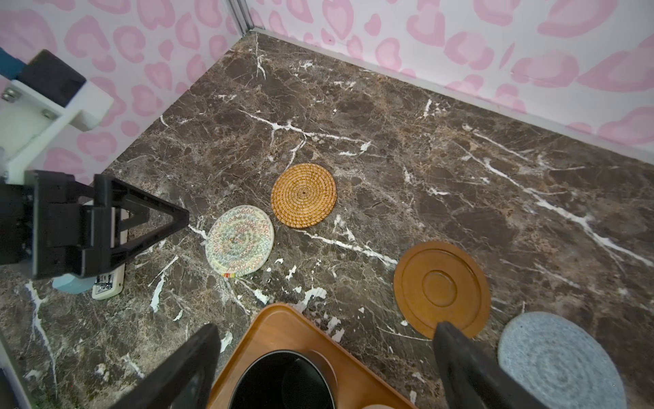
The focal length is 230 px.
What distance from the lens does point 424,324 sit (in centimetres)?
26.5

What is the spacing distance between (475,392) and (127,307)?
0.435 meters

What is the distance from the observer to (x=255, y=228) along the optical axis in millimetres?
349

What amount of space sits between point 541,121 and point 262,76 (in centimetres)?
51.3

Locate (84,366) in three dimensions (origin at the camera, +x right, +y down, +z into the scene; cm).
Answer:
(-32.5, 20.5, 31.2)

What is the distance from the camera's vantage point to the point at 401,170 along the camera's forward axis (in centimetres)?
36.0

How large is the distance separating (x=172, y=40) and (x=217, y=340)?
0.645 metres

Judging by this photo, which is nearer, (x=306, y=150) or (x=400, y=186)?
(x=400, y=186)

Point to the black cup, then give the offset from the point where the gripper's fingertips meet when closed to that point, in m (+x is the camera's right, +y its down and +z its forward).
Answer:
(283,380), offset (-0.047, 0.138, 0.170)

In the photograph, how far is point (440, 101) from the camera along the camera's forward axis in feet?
1.323

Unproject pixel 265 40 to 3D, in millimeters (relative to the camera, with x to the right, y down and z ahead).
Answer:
(-140, -369, 552)

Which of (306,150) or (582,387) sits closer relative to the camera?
(582,387)

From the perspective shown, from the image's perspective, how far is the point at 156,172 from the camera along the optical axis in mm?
432

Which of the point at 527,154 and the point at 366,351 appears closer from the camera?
the point at 366,351

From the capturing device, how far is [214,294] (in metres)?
0.325

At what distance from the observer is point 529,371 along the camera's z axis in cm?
23.9

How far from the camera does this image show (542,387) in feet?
0.764

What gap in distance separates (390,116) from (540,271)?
0.970ft
